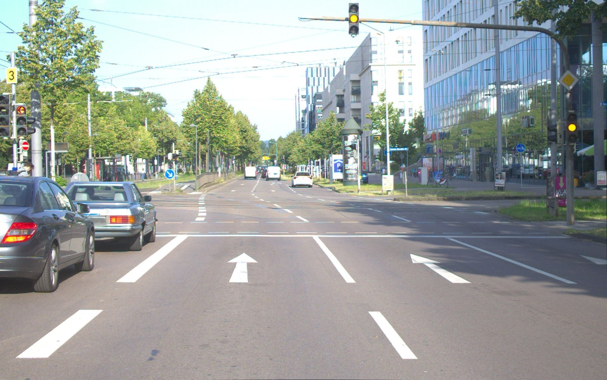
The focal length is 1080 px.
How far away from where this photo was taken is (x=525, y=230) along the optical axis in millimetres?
27503

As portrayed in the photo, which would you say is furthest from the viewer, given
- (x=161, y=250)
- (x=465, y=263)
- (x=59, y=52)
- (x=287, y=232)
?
(x=59, y=52)

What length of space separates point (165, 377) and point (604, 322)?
5161 mm

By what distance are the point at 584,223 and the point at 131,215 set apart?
14250 mm

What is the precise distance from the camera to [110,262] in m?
17.8

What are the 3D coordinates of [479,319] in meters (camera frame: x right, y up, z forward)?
(1.84, -1.37, 11.24)

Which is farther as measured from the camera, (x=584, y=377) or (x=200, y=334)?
(x=200, y=334)

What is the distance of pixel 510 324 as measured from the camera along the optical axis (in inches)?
430

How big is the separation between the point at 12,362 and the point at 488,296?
663 centimetres

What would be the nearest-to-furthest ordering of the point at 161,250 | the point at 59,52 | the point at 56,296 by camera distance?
1. the point at 56,296
2. the point at 161,250
3. the point at 59,52

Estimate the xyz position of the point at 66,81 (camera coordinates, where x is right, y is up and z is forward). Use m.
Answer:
(-6.62, 2.93, 30.53)

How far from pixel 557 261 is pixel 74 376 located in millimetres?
12039

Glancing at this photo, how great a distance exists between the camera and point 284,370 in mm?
8279

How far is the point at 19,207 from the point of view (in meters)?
12.7

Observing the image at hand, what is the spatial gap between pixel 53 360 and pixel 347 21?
20504 millimetres

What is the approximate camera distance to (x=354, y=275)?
1559 cm

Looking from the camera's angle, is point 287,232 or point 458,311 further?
point 287,232

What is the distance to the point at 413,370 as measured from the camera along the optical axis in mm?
8346

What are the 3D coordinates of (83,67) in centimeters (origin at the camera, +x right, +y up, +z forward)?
(-621, 336, 3082)

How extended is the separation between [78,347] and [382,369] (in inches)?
107

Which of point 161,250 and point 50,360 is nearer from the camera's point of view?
point 50,360

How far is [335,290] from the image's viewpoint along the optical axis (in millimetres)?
13865

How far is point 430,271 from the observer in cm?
1659
